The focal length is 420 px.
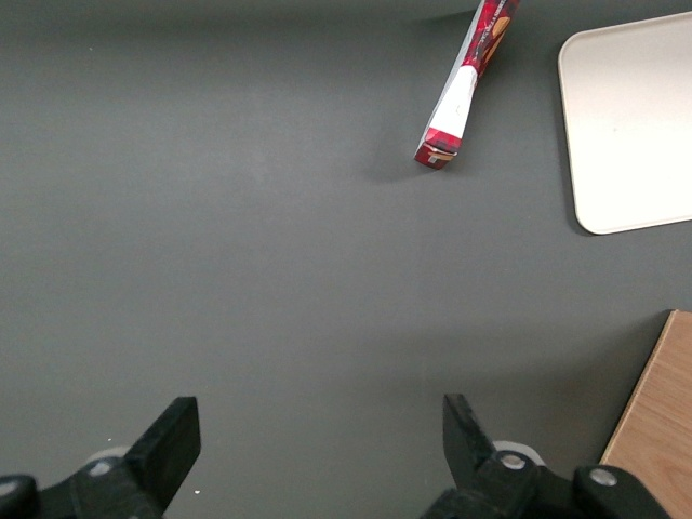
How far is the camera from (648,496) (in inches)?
3.54

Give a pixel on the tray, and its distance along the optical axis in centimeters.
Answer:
(633, 120), 55.2 centimeters

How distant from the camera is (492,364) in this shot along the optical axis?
583mm

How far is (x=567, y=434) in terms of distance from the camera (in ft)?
1.934

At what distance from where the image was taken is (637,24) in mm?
541

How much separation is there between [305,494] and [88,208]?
508 mm

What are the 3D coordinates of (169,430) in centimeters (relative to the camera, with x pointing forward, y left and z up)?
(12.4, 5.3, -4.9)

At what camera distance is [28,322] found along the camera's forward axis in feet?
1.937

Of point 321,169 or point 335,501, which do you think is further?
point 335,501

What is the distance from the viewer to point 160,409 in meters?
0.598

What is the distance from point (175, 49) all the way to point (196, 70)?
1.55 inches

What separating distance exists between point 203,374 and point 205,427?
0.257ft

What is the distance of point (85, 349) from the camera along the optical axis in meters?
0.592

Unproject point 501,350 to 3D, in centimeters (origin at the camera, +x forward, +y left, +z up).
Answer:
(58.1, -21.1, -11.9)

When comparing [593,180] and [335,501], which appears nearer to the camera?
[593,180]

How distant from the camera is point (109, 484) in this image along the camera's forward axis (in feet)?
0.317

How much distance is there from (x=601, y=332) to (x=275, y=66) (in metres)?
0.574

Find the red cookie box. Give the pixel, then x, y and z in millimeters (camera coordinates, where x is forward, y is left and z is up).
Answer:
(466, 87), at (457, -128, 195)
